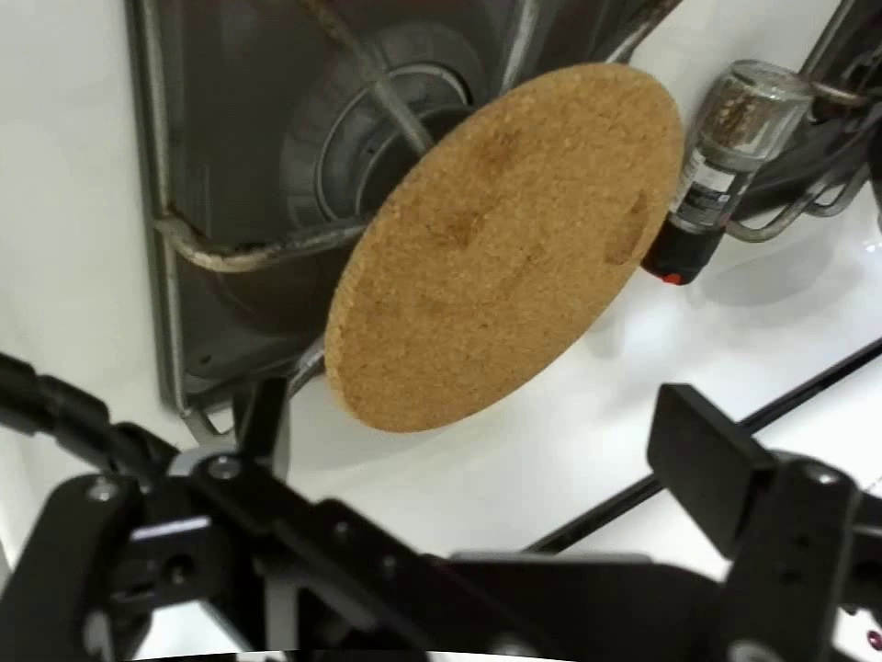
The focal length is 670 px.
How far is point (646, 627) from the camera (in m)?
0.083
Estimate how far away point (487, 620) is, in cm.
7.3
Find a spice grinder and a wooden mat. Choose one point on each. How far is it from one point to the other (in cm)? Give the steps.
Spice grinder: at (729, 161), depth ≈ 34.9 cm
Wooden mat: at (509, 258), depth ≈ 26.9 cm
Offset across the image ≈ 14.6 cm
Depth offset = 34.9 − 26.9 = 8.0 cm
Distance = √(offset across the image² + depth offset²) = √(14.6² + 8.0²) = 16.6 cm
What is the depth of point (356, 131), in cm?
25.4
